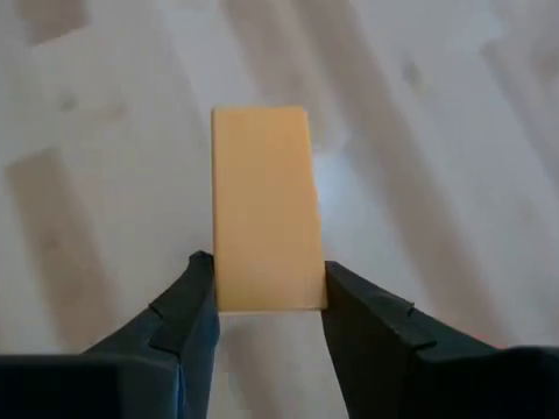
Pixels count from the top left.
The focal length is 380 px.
Operator: What would you say the width of the tan rectangular block @ [266, 214] is?
1: 1.3 cm 2: 2.8 cm
Robot: 2
Operator: How long is it, the tan rectangular block @ [266, 214]?
1: 5.8 cm 2: 10.1 cm 3: 1.9 cm 4: 3.4 cm
Robot: 1
Operator: Depth of the tan rectangular block @ [266, 214] from the viewer?
1: 10.4 cm 2: 14.7 cm
Robot: 1
